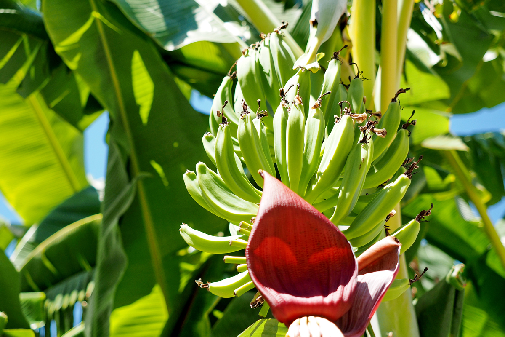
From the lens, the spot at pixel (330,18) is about 901 millimeters away.
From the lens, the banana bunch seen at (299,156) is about 740 millimeters away.
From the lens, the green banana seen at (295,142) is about 736 millimeters away.
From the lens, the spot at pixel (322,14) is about 907 millimeters away.
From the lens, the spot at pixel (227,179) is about 785 millimeters away.
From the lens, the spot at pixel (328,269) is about 632 millimeters away.
